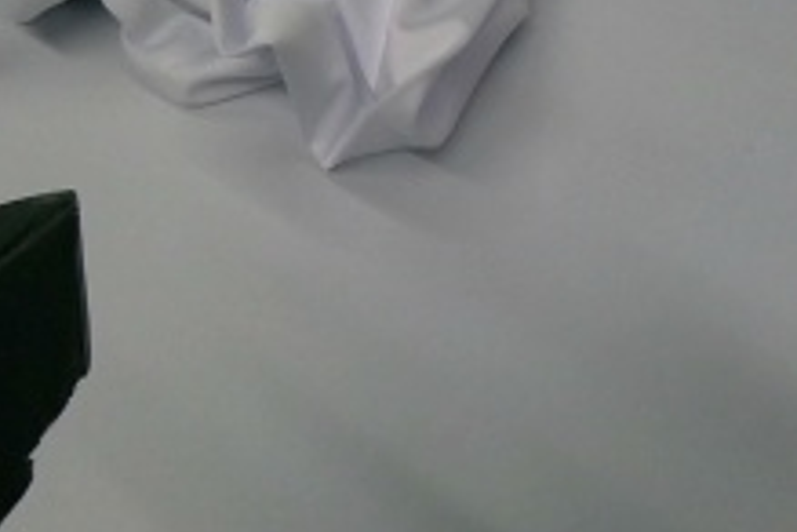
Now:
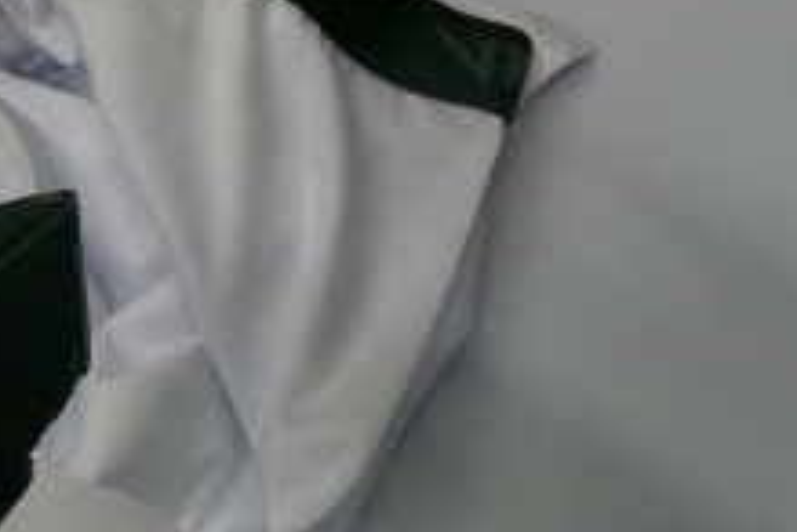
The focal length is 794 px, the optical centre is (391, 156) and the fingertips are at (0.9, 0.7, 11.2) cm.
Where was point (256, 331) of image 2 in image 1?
out of view
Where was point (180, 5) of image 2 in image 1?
out of view
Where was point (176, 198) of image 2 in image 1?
out of view
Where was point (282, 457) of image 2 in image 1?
[402, 46]
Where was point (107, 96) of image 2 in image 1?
out of view
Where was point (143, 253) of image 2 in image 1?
out of view
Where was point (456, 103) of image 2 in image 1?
out of view
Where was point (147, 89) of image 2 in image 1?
out of view
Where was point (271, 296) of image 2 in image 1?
out of view
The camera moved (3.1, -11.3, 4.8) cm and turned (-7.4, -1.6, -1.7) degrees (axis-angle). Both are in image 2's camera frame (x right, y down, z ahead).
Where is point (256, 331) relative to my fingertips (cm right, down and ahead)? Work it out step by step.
In image 1: out of view, so can't triangulate
Depth by eye ≈ 16.7 cm
Right of the camera = (x − centre x) × depth ÷ focal length = (256 − 391) × 16.7 ÷ 794 = -2.8 cm
Down from the camera = (y − centre y) × depth ÷ focal length = (331 − 156) × 16.7 ÷ 794 = 3.7 cm
Offset = (right, down, depth) − fingertips = (-2.8, 3.7, 16.7) − (0.9, 0.7, 11.2) = (-3.7, 3.0, 5.5) cm
Between the fingers? no
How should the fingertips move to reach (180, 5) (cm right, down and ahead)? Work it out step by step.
In image 1: out of view, so can't triangulate
Depth by eye ≈ 18.2 cm
Right of the camera = (x − centre x) × depth ÷ focal length = (180 − 391) × 18.2 ÷ 794 = -4.8 cm
Down from the camera = (y − centre y) × depth ÷ focal length = (5 − 156) × 18.2 ÷ 794 = -3.5 cm
Offset = (right, down, depth) − fingertips = (-4.8, -3.5, 18.2) − (0.9, 0.7, 11.2) = (-5.7, -4.2, 7.0) cm
Between the fingers? no
